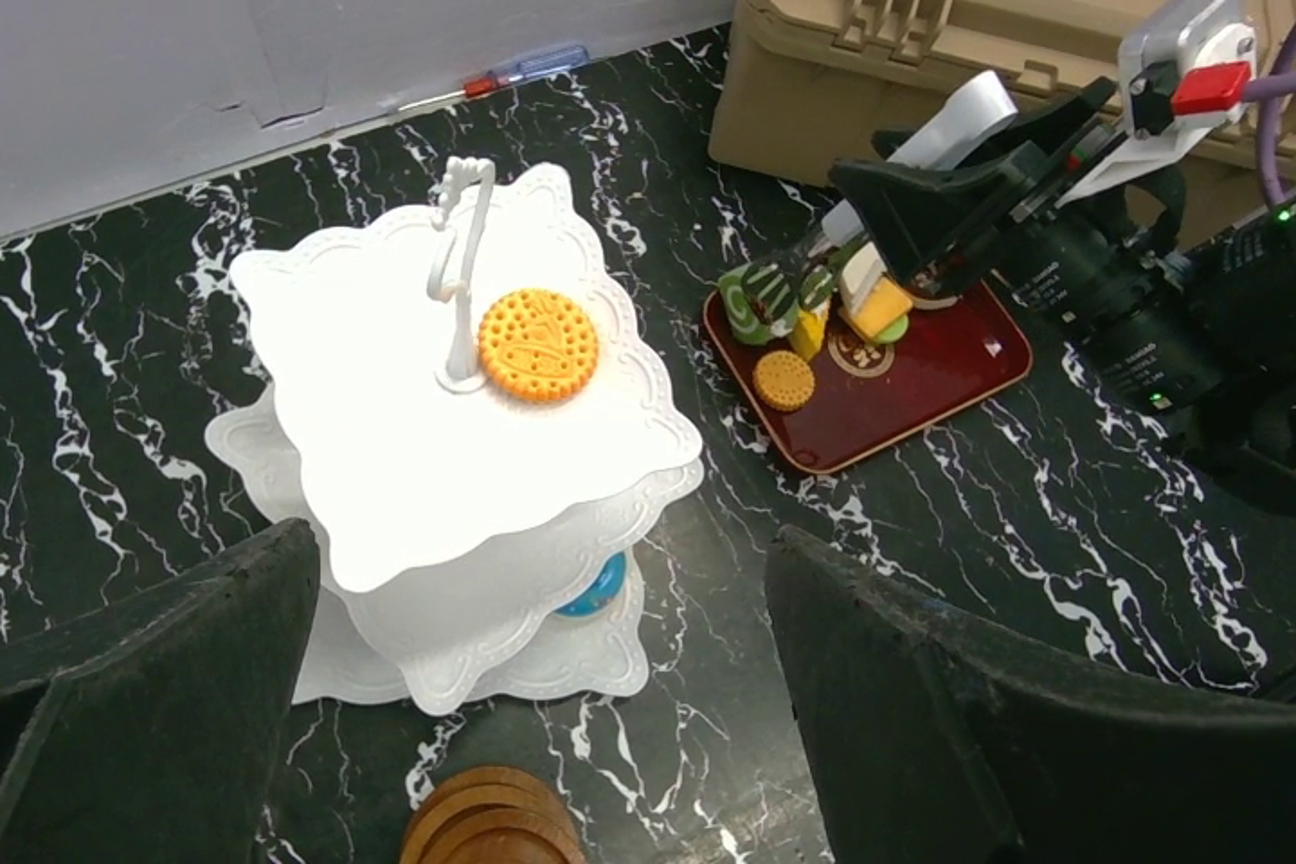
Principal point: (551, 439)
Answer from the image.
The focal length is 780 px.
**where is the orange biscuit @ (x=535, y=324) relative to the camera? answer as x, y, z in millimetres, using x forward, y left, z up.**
(310, 6, 46)

